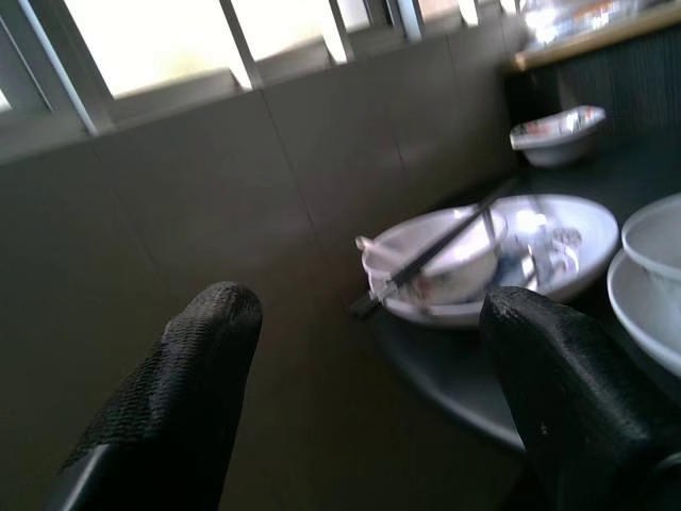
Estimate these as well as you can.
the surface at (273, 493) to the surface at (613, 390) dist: 54 cm
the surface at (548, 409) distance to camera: 7 cm
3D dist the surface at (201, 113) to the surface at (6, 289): 23 cm
